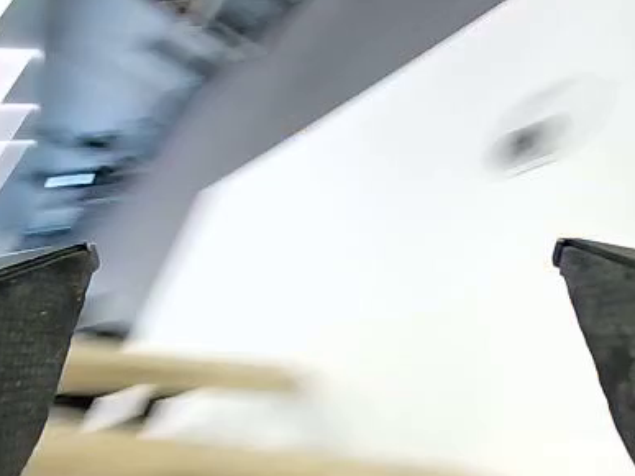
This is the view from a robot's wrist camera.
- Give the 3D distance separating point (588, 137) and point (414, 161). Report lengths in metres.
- 0.151m.
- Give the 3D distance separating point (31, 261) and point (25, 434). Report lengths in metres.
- 0.026m.
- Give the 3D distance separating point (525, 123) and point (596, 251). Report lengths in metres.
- 0.259m.
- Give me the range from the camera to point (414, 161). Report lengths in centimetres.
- 40.6cm.
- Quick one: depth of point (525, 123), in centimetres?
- 31.7cm.
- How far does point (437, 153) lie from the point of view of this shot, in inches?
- 15.1in.
